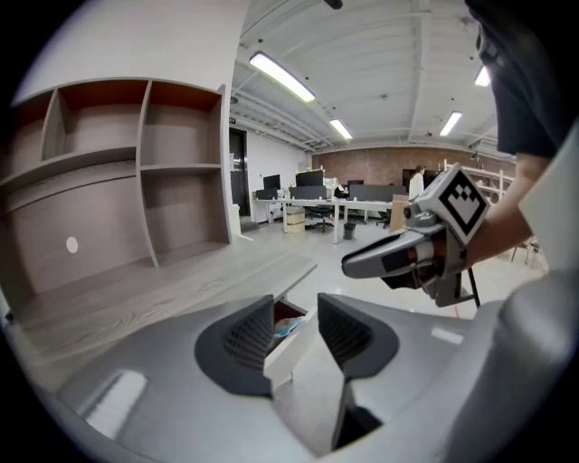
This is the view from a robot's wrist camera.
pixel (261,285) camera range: 243 mm.
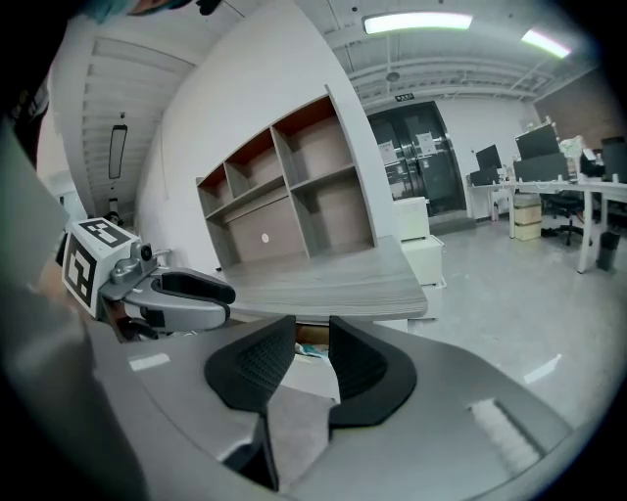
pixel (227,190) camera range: 795 mm.
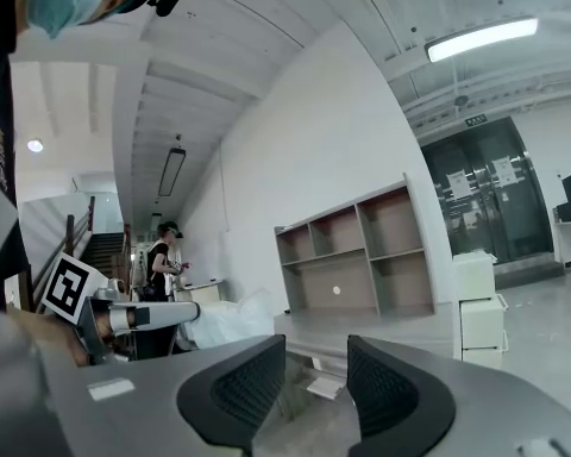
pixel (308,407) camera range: 851 mm.
